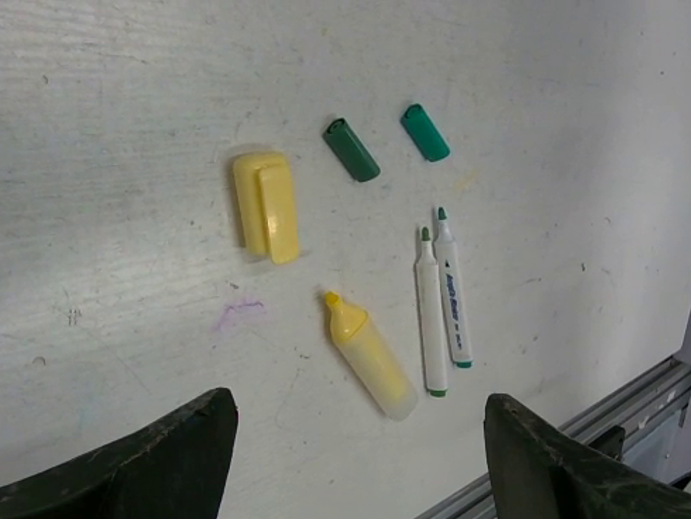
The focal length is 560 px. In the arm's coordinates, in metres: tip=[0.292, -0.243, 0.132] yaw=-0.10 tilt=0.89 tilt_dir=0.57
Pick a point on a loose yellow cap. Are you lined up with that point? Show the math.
Loose yellow cap: pixel (264, 206)
Where the gripper would land if lowered vertically: (170, 306)
Gap right in the picture ≈ 0.036 m
Gap up in the picture ≈ 0.039 m
Picture right, in the arm's axes = (cos(yaw), sin(yaw)) = (cos(-0.10), sin(-0.10)) = (0.995, -0.100)
Picture up, in the arm's axes = (-sin(yaw), cos(yaw)) = (0.100, 0.995)
Move = gap right × picture right + gap up × picture up = 0.036 × (0.995, -0.100) + 0.039 × (0.100, 0.995) = (0.040, 0.035) m
New position = tip + move = (0.292, -0.243) + (0.040, 0.035) = (0.332, -0.208) m
Length of the move = √(0.040² + 0.035²) = 0.053 m
Lined up (within 0.02 m)? 0.053 ≥ 0.02, so no
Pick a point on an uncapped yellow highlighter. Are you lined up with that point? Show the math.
Uncapped yellow highlighter: pixel (367, 356)
Where the gripper would land if lowered vertically: (170, 306)
Gap right in the picture ≈ 0.097 m
Gap up in the picture ≈ -0.047 m
Picture right, in the arm's axes = (cos(yaw), sin(yaw)) = (cos(-0.10), sin(-0.10)) = (0.995, -0.100)
Picture up, in the arm's axes = (-sin(yaw), cos(yaw)) = (0.100, 0.995)
Move = gap right × picture right + gap up × picture up = 0.097 × (0.995, -0.100) + (-0.047) × (0.100, 0.995) = (0.092, -0.056) m
New position = tip + move = (0.292, -0.243) + (0.092, -0.056) = (0.384, -0.299) m
Length of the move = √(0.092² + (-0.056)²) = 0.108 m
Lined up (within 0.02 m)? 0.108 ≥ 0.02, so no
